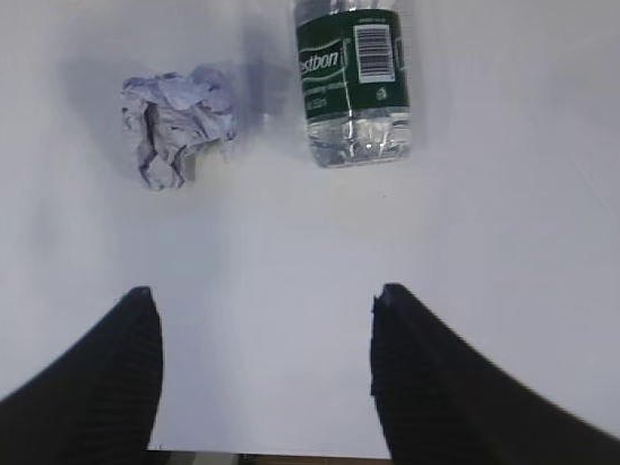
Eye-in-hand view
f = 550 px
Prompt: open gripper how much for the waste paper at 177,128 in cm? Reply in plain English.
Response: The true width of the waste paper at 177,128 is 6.0 cm.

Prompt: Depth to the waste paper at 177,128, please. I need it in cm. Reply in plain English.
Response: Relative to the camera, the waste paper at 177,128 sits at a depth of 30.4 cm.

